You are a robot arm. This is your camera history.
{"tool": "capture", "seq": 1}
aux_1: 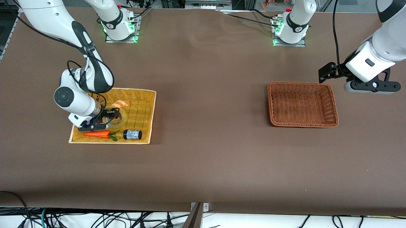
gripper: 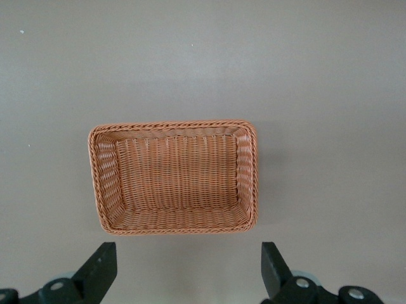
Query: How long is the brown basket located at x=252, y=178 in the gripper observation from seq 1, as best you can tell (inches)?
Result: ~13.3 inches
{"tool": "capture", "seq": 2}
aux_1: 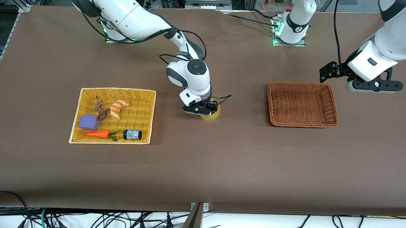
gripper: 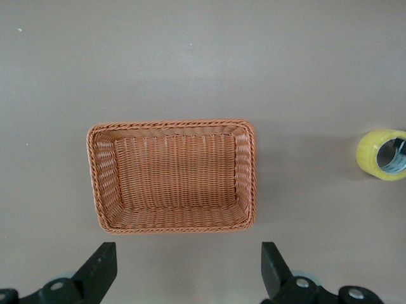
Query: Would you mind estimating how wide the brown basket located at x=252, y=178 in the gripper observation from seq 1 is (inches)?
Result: ~9.2 inches
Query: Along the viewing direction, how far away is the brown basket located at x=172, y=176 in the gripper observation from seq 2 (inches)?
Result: ~22.1 inches
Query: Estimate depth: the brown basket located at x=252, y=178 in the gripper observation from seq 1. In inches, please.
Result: ~19.8 inches
